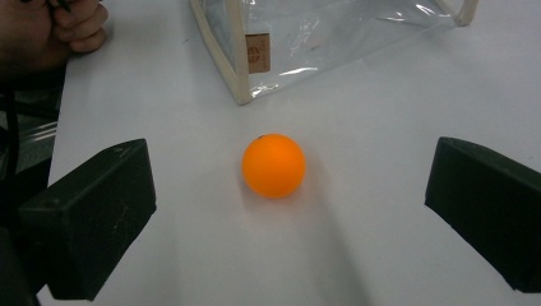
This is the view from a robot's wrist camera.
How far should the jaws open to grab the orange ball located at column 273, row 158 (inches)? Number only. 1.5
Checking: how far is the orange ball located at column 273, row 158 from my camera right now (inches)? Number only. 6.4
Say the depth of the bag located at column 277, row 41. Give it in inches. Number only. 11.1
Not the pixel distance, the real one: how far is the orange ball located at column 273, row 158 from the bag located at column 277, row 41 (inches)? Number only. 6.6
